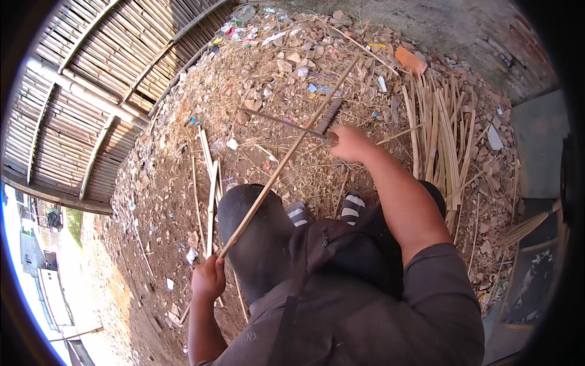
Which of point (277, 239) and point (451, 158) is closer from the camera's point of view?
point (277, 239)

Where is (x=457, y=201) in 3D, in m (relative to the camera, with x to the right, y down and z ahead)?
(0.701, 0.088, 0.543)

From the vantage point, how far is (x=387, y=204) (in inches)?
12.74

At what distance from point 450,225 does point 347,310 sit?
0.677 m

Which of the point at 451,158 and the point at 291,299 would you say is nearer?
the point at 291,299

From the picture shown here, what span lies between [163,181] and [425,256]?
140.4 centimetres

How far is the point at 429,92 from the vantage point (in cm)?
67.0

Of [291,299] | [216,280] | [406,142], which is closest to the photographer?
[291,299]

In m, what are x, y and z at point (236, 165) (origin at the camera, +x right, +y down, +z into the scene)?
(-0.276, -0.079, 0.947)

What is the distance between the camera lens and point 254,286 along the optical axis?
1.339 ft

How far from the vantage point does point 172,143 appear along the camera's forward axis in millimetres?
1089

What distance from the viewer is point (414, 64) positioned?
702mm

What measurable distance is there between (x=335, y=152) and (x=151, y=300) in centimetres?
158.5

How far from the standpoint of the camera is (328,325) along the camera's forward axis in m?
0.212

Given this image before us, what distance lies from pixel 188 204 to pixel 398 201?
1.051 meters

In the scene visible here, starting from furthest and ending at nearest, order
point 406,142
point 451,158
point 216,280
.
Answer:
1. point 406,142
2. point 451,158
3. point 216,280

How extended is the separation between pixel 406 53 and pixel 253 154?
1041 millimetres

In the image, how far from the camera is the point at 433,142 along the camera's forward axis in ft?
2.051

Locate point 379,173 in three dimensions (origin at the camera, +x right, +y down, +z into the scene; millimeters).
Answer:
(179, -13, 346)

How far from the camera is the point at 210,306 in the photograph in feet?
1.095

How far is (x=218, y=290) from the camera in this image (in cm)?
36.1

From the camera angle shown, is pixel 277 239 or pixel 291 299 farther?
pixel 277 239

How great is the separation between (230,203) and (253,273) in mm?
181
